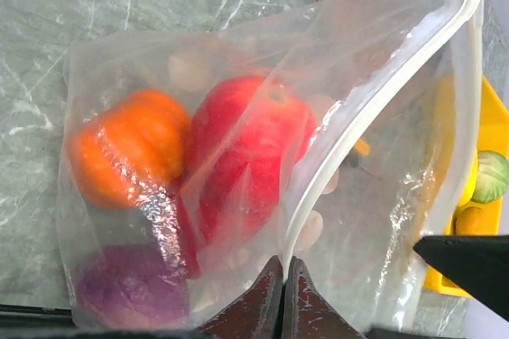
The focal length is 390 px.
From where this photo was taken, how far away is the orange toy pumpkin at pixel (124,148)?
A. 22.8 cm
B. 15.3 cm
A.
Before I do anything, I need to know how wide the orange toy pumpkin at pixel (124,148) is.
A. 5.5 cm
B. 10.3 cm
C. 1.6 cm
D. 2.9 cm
A.
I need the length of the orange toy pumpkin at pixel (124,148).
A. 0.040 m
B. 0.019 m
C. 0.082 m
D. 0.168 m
C.
